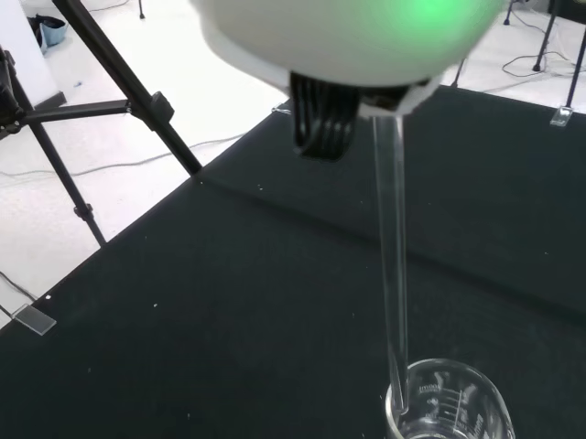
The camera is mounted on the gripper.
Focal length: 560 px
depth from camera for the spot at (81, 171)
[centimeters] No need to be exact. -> 199 cm
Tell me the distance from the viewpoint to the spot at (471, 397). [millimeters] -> 346 mm
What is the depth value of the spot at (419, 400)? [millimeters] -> 362 mm
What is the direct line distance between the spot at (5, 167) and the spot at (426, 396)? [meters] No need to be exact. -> 2.05 m
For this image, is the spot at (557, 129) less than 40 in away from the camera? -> yes
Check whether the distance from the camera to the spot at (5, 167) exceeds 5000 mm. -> no
